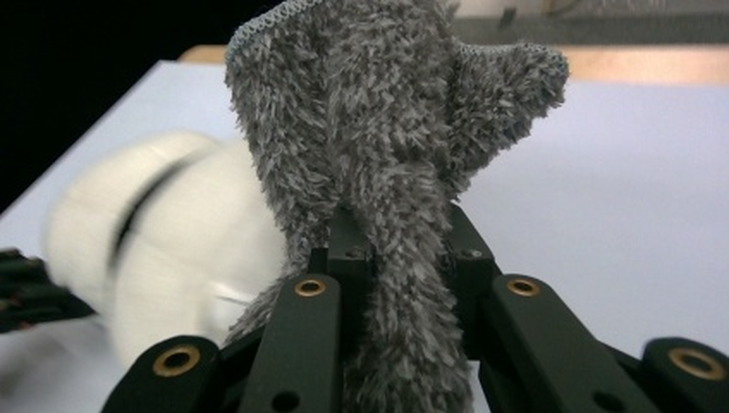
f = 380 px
**Question:** Looking at this photo, is the point at <370, 336> farther from the camera than the point at <454, 145>?
A. No
B. Yes
**Answer:** A. No

**Question:** The point at <145, 104> or the point at <441, 128>, farther from camera?
A. the point at <145, 104>
B. the point at <441, 128>
**Answer:** A. the point at <145, 104>

**Question:** Is it the point at <418, 150> or the point at <647, 279> that's farther from the camera?
A. the point at <647, 279>
B. the point at <418, 150>
**Answer:** A. the point at <647, 279>

